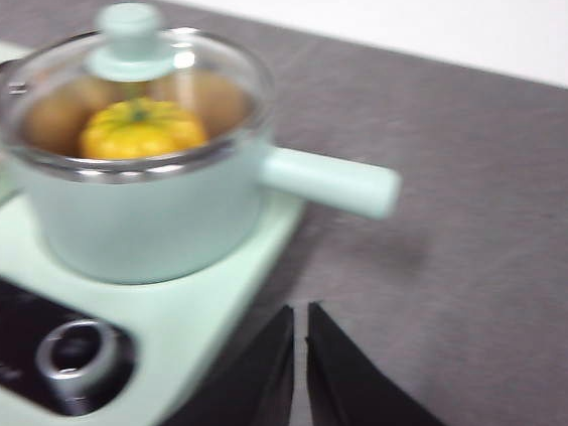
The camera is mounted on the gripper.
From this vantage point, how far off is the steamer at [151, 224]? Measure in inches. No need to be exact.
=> Estimated at 10 inches.
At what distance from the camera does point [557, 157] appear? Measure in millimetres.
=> The camera is 497 millimetres from point [557, 157].
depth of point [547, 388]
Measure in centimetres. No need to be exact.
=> The depth is 30 centimetres.
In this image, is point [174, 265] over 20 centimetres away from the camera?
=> yes
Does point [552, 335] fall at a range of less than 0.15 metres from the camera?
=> no
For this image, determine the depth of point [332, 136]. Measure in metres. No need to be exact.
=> 0.51 metres, roughly.
